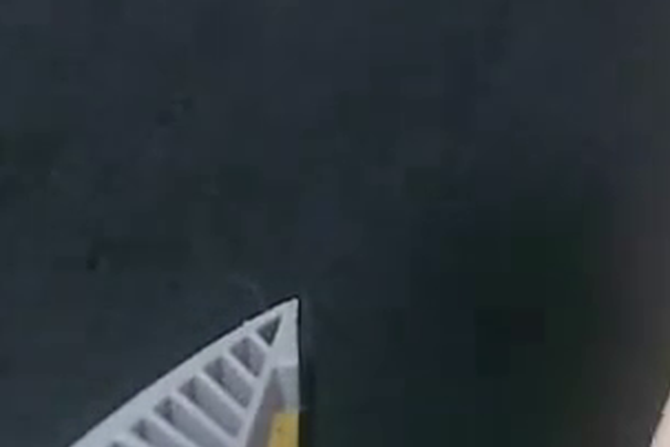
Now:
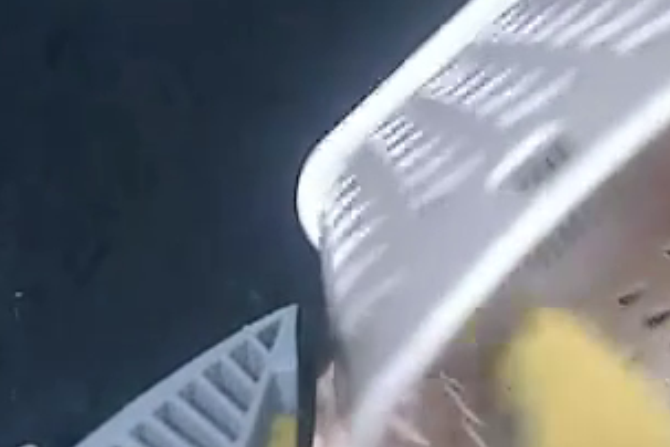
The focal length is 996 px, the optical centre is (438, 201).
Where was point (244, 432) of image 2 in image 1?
on the gripper
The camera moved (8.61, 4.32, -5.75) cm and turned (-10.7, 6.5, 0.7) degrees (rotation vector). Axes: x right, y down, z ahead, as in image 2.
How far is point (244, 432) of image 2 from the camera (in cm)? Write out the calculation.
Match in image 1: it moves with the camera, so can't triangulate
Depth by eye ≈ 10.7 cm
